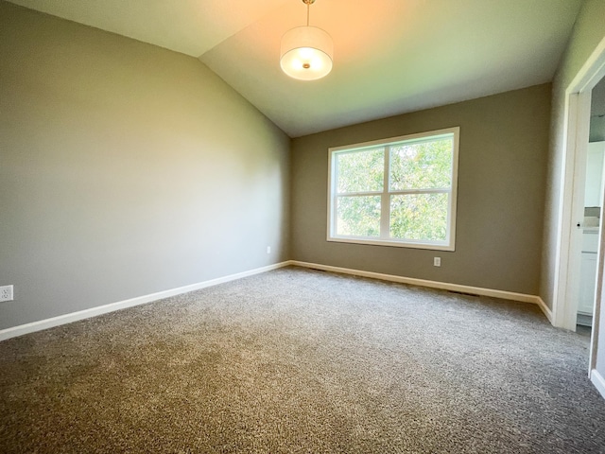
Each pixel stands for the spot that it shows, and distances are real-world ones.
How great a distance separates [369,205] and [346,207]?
1.29ft

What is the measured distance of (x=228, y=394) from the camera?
128cm

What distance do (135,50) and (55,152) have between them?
4.30 feet

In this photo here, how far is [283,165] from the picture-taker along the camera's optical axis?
4.39 m

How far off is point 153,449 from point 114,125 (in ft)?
8.70

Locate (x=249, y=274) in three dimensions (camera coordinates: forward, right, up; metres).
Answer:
(3.80, -0.84, -0.75)

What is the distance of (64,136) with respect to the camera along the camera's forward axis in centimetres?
209

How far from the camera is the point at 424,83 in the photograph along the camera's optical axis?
9.20ft

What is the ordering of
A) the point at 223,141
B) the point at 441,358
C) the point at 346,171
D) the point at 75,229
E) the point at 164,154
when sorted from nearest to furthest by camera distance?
the point at 441,358
the point at 75,229
the point at 164,154
the point at 223,141
the point at 346,171

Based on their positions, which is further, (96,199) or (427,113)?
(427,113)

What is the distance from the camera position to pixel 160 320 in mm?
2211

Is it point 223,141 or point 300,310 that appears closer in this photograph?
point 300,310

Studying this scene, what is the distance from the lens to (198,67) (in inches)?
118

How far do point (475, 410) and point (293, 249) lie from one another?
143 inches

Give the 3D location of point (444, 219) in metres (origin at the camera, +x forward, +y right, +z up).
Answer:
(3.23, 1.90, 0.09)

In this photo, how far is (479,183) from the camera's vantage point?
2.93 m

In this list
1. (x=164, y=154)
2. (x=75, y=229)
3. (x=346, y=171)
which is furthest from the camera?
(x=346, y=171)

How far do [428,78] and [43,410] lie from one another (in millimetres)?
3988

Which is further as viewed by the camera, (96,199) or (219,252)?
(219,252)

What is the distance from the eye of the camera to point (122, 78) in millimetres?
2406

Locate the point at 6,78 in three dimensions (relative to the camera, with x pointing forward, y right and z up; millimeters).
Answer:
(1820, -2224, 1110)

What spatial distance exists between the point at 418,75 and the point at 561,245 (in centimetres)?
215

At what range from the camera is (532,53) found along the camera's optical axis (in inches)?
88.7
